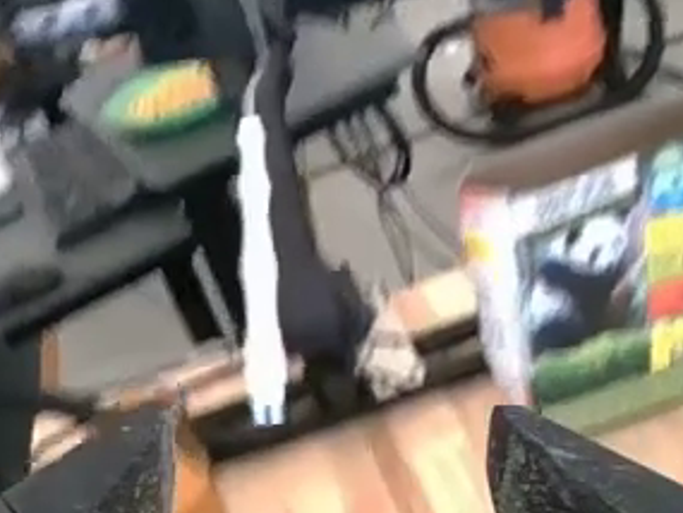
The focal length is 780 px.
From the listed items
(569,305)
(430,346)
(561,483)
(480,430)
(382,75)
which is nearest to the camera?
(561,483)

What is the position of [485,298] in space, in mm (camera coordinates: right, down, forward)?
(113, 35, 639)

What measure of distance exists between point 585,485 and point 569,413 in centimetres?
64.3

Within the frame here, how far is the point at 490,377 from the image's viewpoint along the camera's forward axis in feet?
2.644

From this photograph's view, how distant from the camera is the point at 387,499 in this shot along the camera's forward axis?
2.299 ft

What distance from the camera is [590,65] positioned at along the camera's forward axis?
3201 millimetres

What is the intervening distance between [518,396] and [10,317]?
68.3cm

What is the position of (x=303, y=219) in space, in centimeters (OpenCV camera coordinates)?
(-3.8, -3.4, 73.1)

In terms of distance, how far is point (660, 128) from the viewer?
0.579m

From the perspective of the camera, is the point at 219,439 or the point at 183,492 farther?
the point at 219,439

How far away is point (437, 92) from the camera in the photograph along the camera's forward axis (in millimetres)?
3555

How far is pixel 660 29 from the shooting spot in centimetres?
324.1

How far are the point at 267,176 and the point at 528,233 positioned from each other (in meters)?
0.245

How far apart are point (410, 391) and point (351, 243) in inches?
73.77

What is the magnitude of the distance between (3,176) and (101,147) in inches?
8.50

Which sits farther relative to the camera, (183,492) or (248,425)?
(248,425)

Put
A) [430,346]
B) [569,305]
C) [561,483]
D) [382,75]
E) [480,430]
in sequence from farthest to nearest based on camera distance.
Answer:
[382,75] > [430,346] > [480,430] > [569,305] > [561,483]

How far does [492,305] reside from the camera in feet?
2.086

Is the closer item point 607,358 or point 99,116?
point 607,358

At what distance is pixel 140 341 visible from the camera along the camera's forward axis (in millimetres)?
2477

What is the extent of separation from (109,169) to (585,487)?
1263 millimetres

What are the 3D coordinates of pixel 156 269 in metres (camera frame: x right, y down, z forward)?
(-0.269, 0.020, 1.109)

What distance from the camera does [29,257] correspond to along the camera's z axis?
1.136 metres
